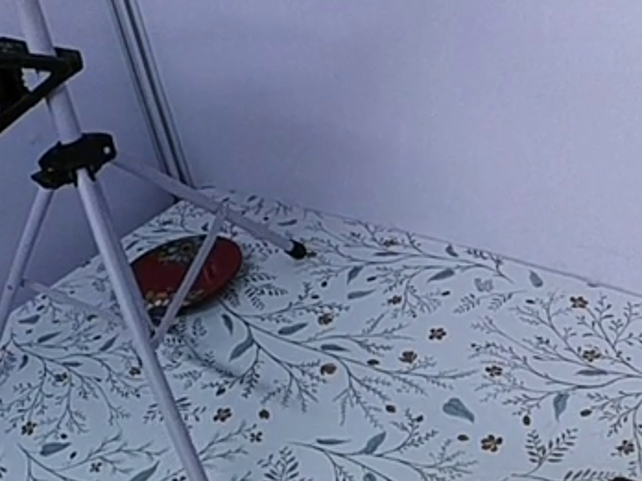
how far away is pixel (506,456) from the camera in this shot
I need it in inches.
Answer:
18 in.
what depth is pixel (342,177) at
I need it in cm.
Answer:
77 cm.
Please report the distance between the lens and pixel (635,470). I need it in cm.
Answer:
41 cm.
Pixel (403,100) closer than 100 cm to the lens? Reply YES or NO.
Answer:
YES.
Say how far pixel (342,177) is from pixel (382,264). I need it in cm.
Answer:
13 cm.
